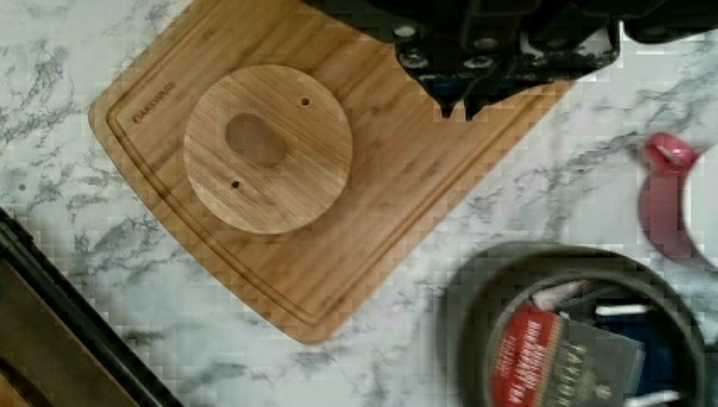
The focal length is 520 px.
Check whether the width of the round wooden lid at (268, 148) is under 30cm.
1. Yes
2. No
1

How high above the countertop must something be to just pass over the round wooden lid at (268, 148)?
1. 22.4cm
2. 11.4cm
2

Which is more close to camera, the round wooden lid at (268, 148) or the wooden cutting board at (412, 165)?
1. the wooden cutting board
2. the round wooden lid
2

